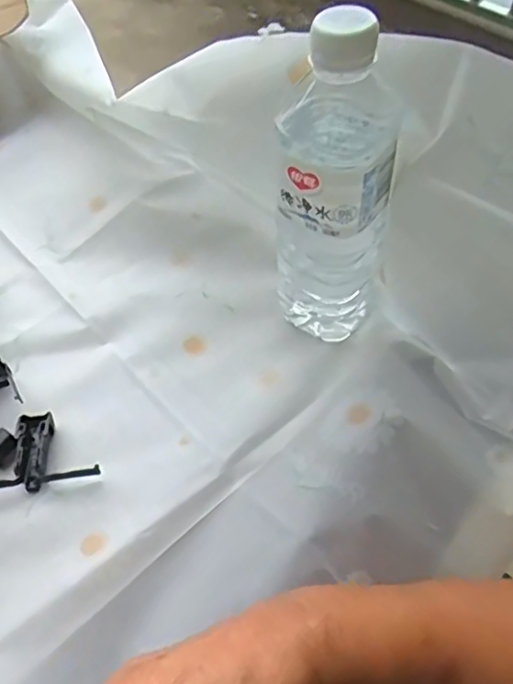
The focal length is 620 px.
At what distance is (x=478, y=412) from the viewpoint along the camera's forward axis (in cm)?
37.7

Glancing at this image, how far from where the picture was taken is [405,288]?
0.401m

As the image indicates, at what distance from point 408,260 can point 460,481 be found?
0.436 feet

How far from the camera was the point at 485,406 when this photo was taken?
37.3 cm

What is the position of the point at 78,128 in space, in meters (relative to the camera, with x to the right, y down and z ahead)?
(-0.173, -0.208, 0.594)

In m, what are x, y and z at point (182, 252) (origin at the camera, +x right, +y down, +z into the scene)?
(-0.059, -0.071, 0.489)

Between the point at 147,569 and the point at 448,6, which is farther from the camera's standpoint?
the point at 448,6

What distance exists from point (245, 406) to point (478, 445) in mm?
142

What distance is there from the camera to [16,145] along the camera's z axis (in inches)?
22.76

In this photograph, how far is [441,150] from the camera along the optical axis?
13.28 inches

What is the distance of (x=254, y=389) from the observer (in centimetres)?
41.5

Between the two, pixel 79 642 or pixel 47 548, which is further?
pixel 47 548

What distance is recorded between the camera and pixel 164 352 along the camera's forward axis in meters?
0.436

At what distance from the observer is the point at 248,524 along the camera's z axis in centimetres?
34.9

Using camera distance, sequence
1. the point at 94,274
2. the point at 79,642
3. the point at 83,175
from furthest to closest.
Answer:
1. the point at 83,175
2. the point at 94,274
3. the point at 79,642

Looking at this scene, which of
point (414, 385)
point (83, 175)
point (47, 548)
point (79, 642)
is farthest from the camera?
point (83, 175)

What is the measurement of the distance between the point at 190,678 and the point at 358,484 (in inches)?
5.76

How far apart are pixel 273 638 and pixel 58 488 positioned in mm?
180

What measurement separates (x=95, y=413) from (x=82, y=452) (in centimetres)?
2.9

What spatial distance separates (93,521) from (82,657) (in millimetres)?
74

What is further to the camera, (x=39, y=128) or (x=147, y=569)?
(x=39, y=128)

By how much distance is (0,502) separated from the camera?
0.371 metres

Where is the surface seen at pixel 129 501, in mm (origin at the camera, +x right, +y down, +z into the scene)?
(-75, 94, 368)
